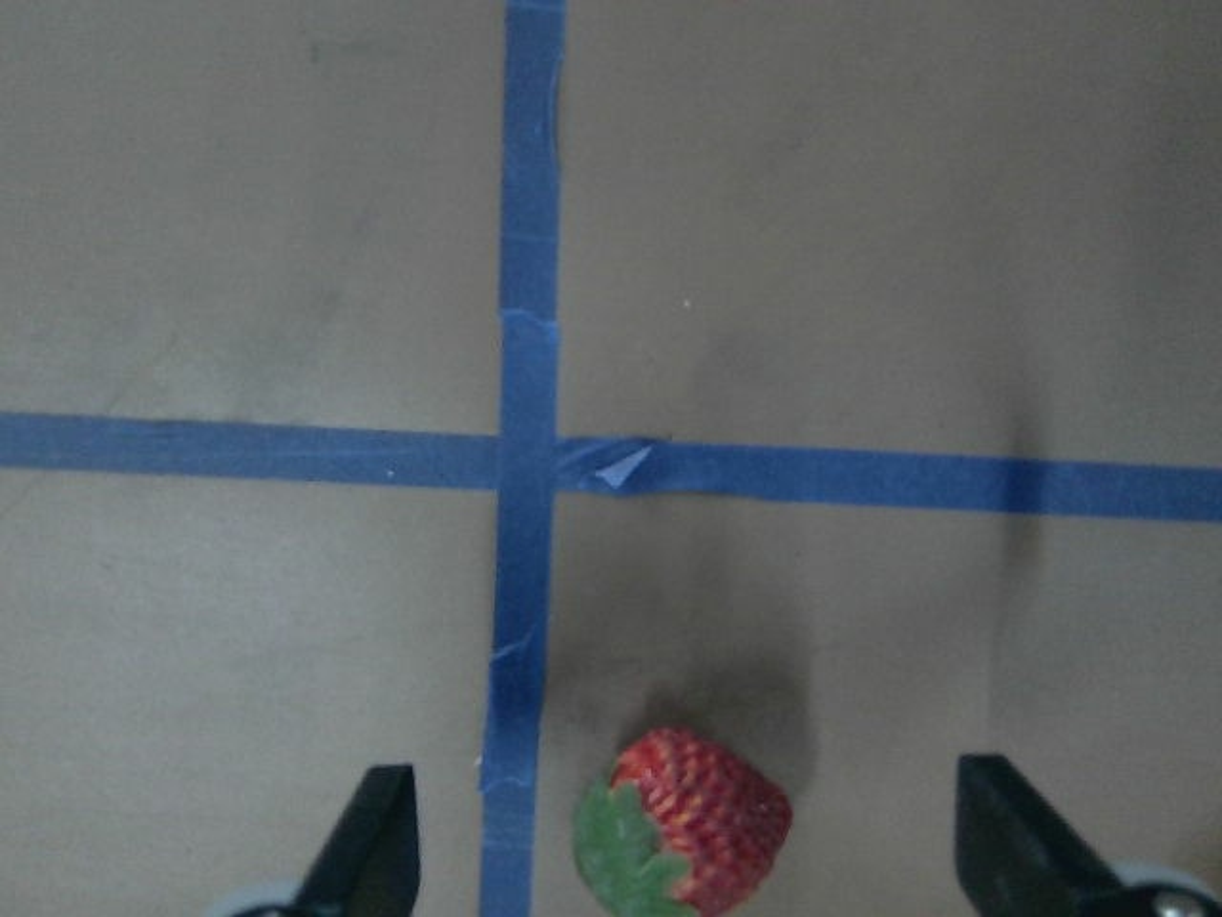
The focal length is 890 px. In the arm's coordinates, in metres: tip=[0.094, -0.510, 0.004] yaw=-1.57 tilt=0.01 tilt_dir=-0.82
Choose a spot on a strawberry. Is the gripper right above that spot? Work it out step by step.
Strawberry: pixel (684, 818)
Spot straight below the gripper: (681, 781)
Offset right in the picture: about 0.000 m
Offset up in the picture: about 0.000 m
Picture right, in the arm's axes = (cos(yaw), sin(yaw)) = (cos(-1.57), sin(-1.57)) = (0.001, -1.000)
Picture up, in the arm's axes = (-sin(yaw), cos(yaw)) = (1.000, 0.001)
Move = offset right * picture right + offset up * picture up = 0.000 * (0.001, -1.000) + 0.000 * (1.000, 0.001) = (0.000, 0.000) m
Target = tip + move = (0.094, -0.510) + (0.000, 0.000) = (0.094, -0.510) m
Distance to move = sqrt(0.000^2 + 0.000^2) = 0.000 m
Lined up (within 0.02 m)? 0.000 < 0.02, so yes
